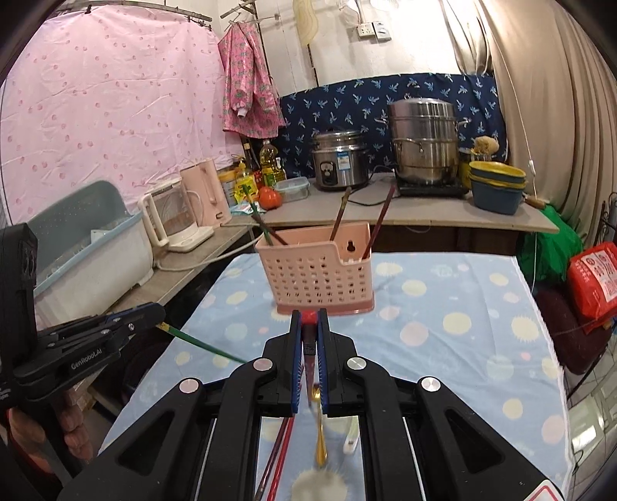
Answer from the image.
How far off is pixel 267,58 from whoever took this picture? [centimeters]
105.1 cm.
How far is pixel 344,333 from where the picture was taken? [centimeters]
37.6 cm.
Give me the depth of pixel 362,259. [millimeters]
394 mm.
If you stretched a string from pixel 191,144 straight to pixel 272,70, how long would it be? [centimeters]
70.1 cm.
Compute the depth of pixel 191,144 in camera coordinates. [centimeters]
92.7 cm.
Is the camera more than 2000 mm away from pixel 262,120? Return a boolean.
False
